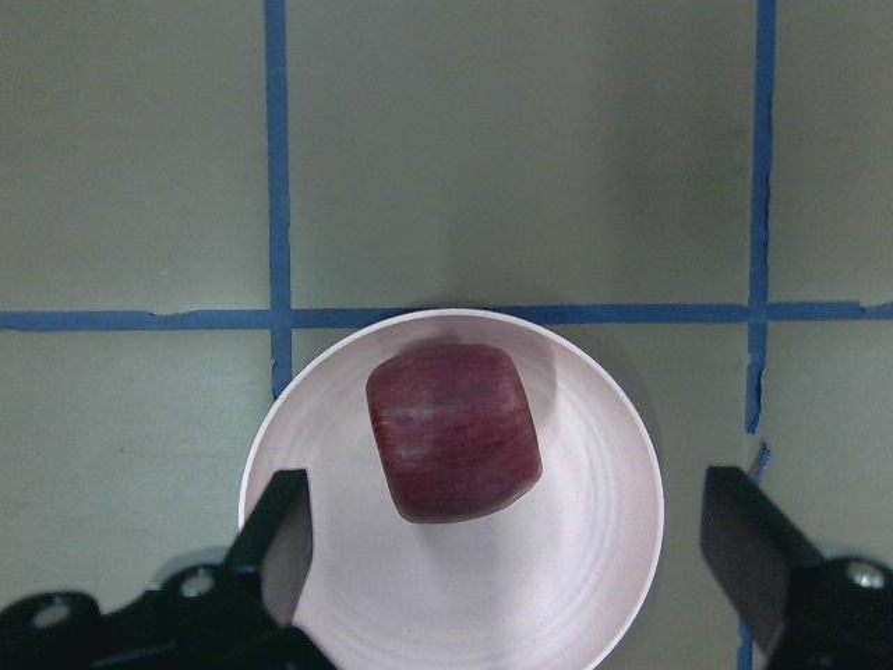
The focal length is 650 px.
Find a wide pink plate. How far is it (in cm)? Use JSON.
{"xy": [537, 585], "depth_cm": 32.6}
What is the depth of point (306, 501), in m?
0.142
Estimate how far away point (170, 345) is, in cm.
31.4
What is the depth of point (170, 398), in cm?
31.6
